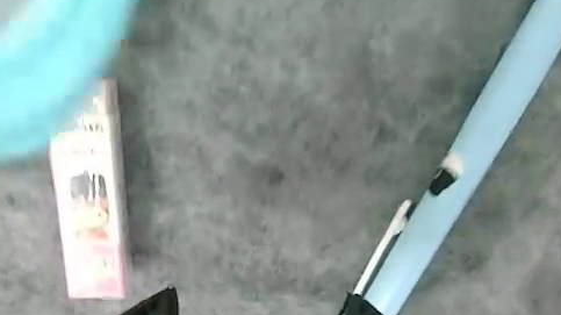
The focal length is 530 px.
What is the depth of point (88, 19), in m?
0.136
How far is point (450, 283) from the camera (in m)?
0.160
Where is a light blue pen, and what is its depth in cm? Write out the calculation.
Location: (493, 121)
Edge pixels: (466, 120), (503, 143)
Size in pixels = sqrt((503 - 466)**2 + (143 - 120)**2) = 44 px
Real size ~ 1.1 cm
Distance = focal length * real size / size in pixels = 530 * 1.1 / 44 = 13.2 cm
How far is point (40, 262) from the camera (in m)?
0.162
